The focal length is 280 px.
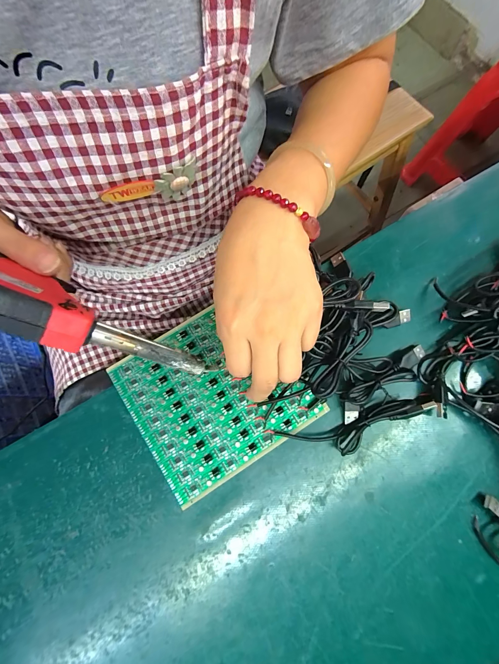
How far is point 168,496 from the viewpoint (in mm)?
240

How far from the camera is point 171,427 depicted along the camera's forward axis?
249mm

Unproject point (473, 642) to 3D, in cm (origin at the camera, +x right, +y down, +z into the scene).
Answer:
(17.8, 24.7, 22.0)

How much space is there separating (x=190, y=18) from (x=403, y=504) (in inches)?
14.40

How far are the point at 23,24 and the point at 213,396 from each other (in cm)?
25.0

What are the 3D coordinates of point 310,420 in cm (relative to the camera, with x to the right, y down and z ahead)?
(5.5, 8.0, 25.0)

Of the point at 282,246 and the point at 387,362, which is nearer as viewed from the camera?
the point at 282,246

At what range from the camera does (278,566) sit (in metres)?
0.230

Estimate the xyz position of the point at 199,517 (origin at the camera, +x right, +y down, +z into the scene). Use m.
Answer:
(-0.043, 0.158, 0.236)

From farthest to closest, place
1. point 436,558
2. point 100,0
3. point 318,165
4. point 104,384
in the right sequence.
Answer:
1. point 104,384
2. point 436,558
3. point 318,165
4. point 100,0

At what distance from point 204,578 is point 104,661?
0.313 feet

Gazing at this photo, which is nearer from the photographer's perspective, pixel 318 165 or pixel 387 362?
pixel 318 165

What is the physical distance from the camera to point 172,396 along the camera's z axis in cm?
25.4

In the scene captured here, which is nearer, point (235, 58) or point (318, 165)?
point (235, 58)

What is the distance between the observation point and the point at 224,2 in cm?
14.2

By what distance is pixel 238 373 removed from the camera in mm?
201

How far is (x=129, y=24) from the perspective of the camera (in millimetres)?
137

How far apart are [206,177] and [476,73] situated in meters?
1.658

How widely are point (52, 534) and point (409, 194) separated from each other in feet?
4.567

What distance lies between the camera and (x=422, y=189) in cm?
106.3

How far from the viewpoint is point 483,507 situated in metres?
0.237

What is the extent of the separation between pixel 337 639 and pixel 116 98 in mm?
407

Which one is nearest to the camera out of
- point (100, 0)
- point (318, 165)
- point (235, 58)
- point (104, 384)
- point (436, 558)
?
point (100, 0)
